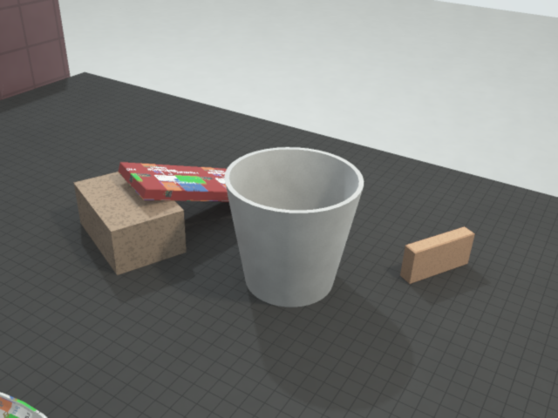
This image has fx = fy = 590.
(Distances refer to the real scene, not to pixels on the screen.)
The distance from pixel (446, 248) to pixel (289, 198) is 4.7 in.
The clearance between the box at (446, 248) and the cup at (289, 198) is 1.8 in.
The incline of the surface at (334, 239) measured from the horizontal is 80 degrees.
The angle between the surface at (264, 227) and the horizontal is 81 degrees.
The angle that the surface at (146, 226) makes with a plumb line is 1 degree.
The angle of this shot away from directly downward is 59 degrees.
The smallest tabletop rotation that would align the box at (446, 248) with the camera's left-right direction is 28 degrees.
